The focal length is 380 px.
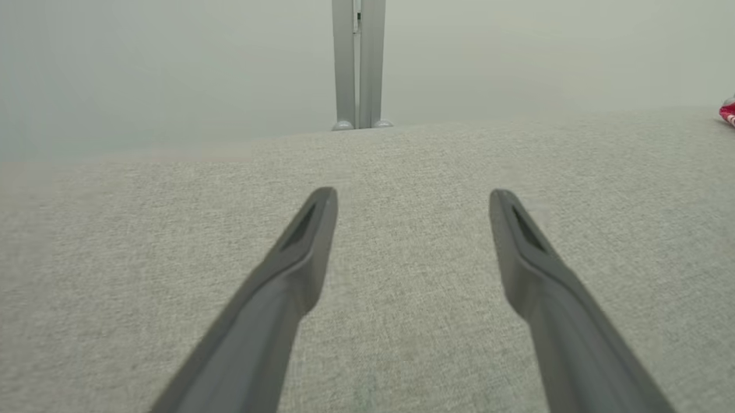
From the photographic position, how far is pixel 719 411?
0.462ft

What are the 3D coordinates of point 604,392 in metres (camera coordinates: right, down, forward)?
(0.037, 0.029, 0.057)

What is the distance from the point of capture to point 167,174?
281 mm

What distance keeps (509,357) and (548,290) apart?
0.329 ft

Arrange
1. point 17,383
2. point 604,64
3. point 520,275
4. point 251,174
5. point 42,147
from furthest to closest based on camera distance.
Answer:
point 604,64, point 42,147, point 251,174, point 17,383, point 520,275

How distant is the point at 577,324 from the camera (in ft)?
0.219

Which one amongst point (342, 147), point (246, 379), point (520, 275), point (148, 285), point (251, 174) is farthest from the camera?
point (342, 147)

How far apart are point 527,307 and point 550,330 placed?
0.012m

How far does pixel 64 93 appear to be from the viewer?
554 mm

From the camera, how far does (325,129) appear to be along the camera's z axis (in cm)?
67.0

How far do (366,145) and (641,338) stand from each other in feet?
0.761

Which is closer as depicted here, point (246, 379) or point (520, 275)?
point (246, 379)

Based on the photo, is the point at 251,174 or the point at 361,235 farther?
the point at 251,174

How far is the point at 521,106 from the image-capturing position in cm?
72.1

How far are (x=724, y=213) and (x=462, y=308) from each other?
21.8cm

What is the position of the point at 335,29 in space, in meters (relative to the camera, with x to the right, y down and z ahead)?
(-0.050, -0.275, 0.576)

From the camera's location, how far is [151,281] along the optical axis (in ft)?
0.642

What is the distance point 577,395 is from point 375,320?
0.122m

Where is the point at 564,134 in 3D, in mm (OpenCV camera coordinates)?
(192, -70, 348)

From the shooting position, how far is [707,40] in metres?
0.723

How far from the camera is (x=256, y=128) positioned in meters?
0.645

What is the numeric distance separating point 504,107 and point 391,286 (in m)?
0.633

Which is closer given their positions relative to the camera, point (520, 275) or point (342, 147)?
point (520, 275)
